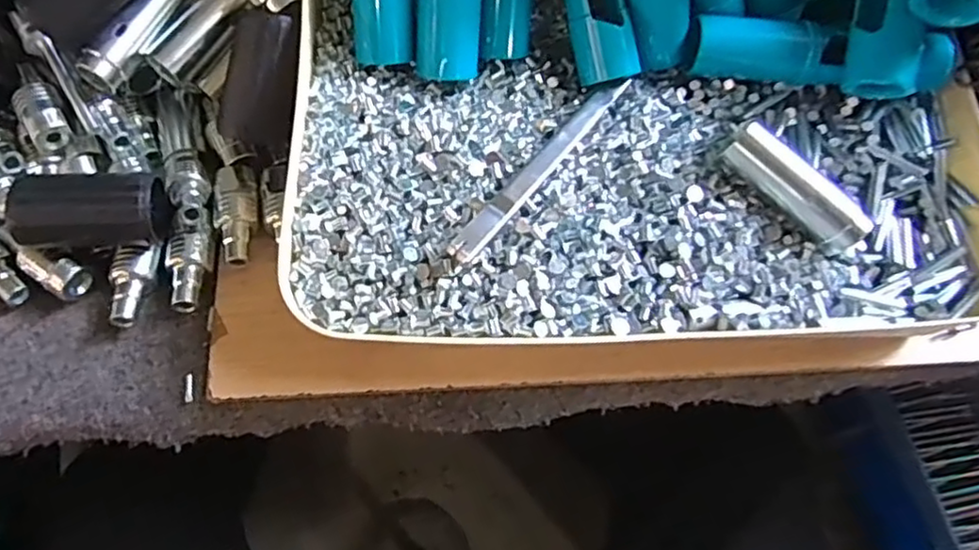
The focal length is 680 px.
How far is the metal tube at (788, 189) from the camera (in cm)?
30.8
